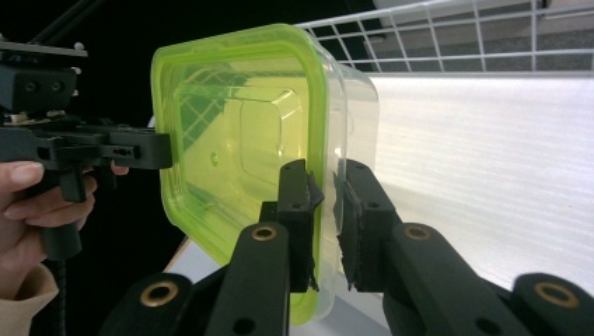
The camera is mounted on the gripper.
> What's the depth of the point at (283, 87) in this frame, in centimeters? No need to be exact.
17 cm
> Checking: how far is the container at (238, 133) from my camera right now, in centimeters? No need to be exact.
19 cm
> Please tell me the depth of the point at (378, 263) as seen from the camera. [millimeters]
76 mm
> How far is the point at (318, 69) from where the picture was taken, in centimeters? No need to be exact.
9 cm
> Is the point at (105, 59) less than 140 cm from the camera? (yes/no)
yes
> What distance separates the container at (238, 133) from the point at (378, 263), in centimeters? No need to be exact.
14 cm
